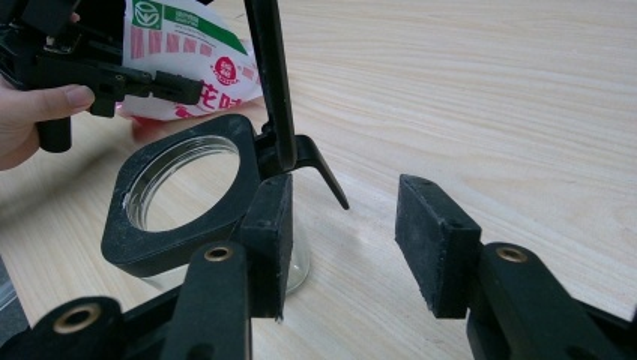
Estimate depth: the surface at (307, 117). Answer: 286mm
is the surface at (445, 272) more distant from the lens than the surface at (78, 126)
Answer yes or no. Answer: no
Would you say the surface at (556, 18) lies more than 500mm from where the camera is? Answer yes or no. Answer: no
Tell me the distance from the viewpoint to the surface at (80, 248). Answer: 256mm
Does the surface at (60, 336) sit beyond the 68mm mark from the camera? Answer yes or no. Answer: no
Find the distance between the surface at (80, 248) and the surface at (307, 117). Answer: 211mm
Please report the distance between the lens and the surface at (92, 78). Answer: 237mm
